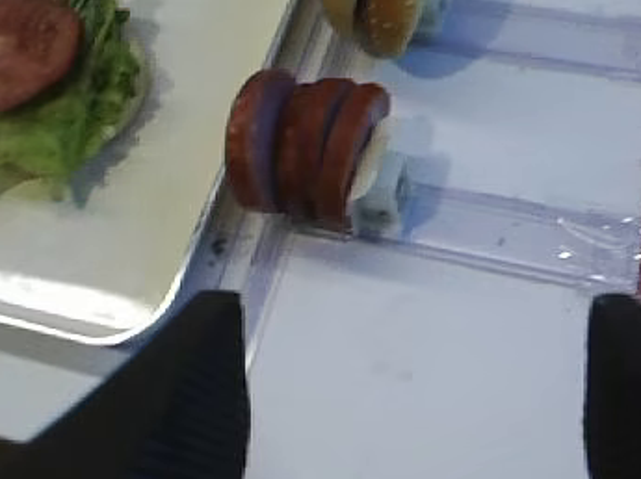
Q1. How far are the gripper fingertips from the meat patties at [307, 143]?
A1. 25.1 centimetres

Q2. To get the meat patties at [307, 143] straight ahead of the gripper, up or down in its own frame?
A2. down

